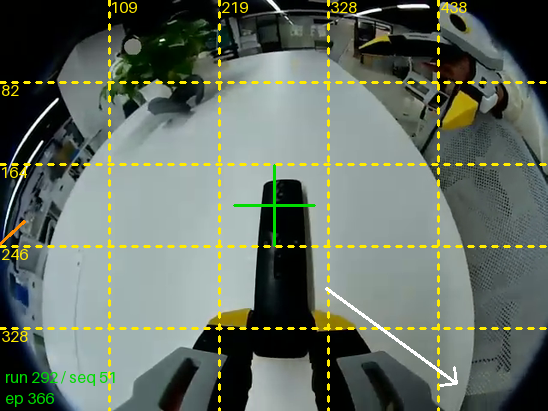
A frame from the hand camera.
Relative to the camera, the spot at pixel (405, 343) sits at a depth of 9.6 centimetres.
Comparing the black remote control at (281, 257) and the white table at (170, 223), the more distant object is the white table.
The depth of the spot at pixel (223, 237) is 16.3 centimetres.
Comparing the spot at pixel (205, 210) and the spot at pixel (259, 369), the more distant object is the spot at pixel (205, 210).
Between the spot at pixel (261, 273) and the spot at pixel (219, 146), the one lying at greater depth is the spot at pixel (219, 146).
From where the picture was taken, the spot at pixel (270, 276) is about 11.3 centimetres away.
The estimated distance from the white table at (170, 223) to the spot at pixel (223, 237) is 7.5 centimetres.
